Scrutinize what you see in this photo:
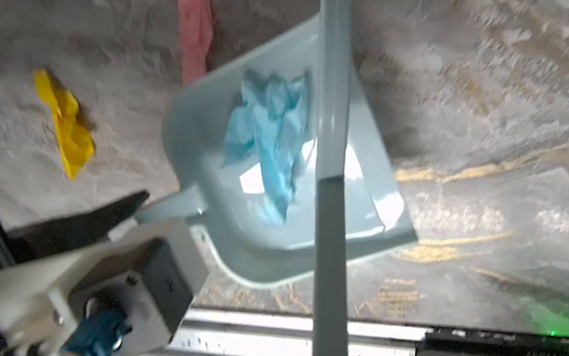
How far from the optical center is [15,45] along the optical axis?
0.405 m

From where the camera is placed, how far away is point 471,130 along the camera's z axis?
0.290 m

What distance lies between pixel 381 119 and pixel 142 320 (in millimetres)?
199

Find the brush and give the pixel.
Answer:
[331,86]

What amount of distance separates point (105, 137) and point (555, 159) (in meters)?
0.344

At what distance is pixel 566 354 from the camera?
0.304m

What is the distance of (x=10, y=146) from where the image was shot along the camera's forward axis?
17.32 inches

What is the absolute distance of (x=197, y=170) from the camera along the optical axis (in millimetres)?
283

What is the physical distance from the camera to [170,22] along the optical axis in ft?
1.138

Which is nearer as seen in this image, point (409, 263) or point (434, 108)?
point (434, 108)

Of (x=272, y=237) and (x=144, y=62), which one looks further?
(x=144, y=62)

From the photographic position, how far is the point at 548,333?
1.013ft

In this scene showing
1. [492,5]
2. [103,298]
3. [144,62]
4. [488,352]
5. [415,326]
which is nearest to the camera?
[103,298]

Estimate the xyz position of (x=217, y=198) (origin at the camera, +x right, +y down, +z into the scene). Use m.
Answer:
(-0.040, 0.011, 0.292)

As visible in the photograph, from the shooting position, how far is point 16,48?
40.6 centimetres

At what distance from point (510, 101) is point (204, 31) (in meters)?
0.212

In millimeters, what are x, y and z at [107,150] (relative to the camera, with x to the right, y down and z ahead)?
(-146, -24, 401)

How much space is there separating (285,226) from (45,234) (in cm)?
13.3
